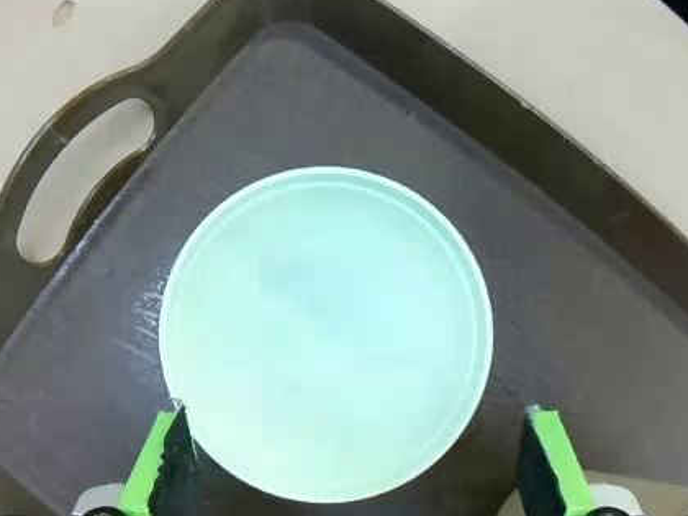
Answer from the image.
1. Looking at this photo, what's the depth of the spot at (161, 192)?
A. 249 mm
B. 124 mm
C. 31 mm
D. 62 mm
A.
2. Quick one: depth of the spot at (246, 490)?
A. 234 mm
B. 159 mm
A.
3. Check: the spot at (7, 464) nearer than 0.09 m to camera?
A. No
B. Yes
A.
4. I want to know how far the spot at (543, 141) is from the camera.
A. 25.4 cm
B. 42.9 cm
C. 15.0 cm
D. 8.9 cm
A.
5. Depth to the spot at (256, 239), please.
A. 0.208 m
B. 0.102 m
A.
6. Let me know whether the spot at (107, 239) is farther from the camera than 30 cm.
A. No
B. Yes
A.
